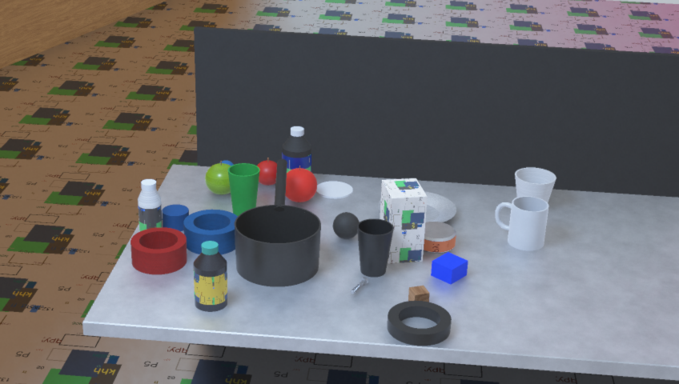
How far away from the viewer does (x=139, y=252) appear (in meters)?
2.06

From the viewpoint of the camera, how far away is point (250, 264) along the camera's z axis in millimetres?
2044

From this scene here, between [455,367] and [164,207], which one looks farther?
[455,367]

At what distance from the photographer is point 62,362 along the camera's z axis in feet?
9.56

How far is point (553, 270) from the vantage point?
2144 mm

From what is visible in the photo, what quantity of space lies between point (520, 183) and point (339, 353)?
0.69m

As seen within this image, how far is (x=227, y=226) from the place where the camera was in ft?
7.11

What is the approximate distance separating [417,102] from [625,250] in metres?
0.76

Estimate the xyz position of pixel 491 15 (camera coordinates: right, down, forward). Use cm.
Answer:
(88.6, -103.1, 620.8)

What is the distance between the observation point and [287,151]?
94.52 inches

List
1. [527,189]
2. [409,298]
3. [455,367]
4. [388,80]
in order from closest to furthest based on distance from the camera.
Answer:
1. [409,298]
2. [527,189]
3. [388,80]
4. [455,367]

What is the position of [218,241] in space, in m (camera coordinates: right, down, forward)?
(-0.244, 0.099, 2.141)

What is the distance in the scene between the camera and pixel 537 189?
7.690ft

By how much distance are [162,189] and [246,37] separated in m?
0.53

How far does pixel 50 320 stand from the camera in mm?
3104

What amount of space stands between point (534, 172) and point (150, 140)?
228.8 cm

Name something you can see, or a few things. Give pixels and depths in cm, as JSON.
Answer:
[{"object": "mug", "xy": [525, 222], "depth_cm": 218.9}, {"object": "ball", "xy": [345, 225], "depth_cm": 220.1}]
